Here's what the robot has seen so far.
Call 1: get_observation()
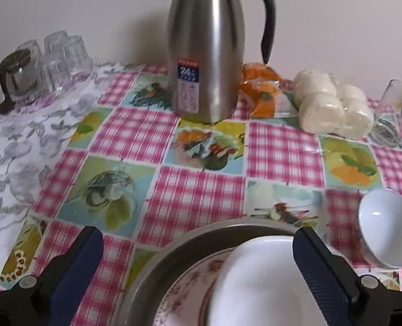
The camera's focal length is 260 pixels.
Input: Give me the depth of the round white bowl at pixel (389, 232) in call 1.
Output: about 0.276 meters
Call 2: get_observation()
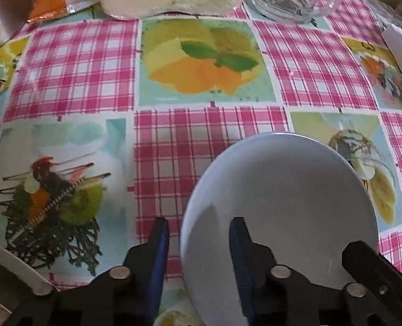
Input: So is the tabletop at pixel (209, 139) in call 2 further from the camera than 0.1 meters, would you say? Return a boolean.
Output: true
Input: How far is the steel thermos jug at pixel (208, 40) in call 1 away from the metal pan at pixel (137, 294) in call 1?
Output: about 0.322 meters
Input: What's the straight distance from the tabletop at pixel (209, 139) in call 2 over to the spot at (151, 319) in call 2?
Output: about 0.138 meters
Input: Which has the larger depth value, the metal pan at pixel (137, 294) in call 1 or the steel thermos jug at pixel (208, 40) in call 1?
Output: the steel thermos jug
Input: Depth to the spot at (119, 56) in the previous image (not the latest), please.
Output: about 0.575 meters
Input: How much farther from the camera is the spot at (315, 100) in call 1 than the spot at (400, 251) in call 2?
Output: 0.211 meters
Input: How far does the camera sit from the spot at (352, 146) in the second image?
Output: about 0.201 meters
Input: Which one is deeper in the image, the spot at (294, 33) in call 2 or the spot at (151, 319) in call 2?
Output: the spot at (294, 33) in call 2
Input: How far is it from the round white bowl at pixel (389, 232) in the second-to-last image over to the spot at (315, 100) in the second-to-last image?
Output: about 0.236 meters
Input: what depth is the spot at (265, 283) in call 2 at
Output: about 0.074 meters
